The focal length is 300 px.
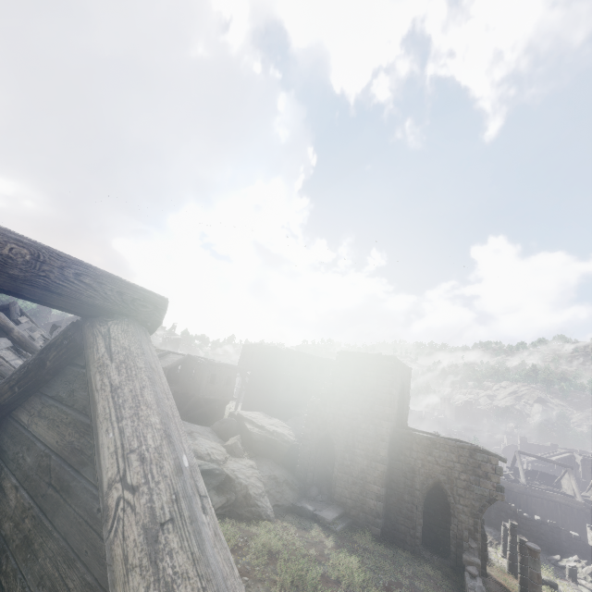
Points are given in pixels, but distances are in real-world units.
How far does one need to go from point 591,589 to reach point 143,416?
33.9m

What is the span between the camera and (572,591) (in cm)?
1931

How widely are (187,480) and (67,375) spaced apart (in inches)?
68.2

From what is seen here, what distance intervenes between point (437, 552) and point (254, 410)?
21.7 meters

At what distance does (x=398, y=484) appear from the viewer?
60.3 ft

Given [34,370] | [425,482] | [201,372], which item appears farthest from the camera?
[201,372]

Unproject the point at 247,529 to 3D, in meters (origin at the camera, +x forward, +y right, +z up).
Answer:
(13.66, -2.24, -10.78)

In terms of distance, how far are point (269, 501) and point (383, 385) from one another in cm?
973

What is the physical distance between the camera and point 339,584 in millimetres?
11281

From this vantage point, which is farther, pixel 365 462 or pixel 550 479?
pixel 550 479

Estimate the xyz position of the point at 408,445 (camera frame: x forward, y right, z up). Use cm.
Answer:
(1883, 715, -950)

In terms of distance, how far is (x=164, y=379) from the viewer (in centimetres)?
221

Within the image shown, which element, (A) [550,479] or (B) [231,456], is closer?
(B) [231,456]

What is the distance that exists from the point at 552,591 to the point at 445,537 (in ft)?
24.0

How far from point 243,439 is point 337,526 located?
924cm

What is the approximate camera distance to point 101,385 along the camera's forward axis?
1.89m

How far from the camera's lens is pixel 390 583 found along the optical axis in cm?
1277

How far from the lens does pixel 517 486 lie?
3197 centimetres

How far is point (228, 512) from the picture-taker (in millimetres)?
14906

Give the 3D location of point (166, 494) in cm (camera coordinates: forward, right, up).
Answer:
(139, -61, -93)

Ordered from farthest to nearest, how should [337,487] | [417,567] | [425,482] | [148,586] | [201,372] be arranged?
[201,372]
[337,487]
[425,482]
[417,567]
[148,586]

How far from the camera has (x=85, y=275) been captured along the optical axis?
2342mm
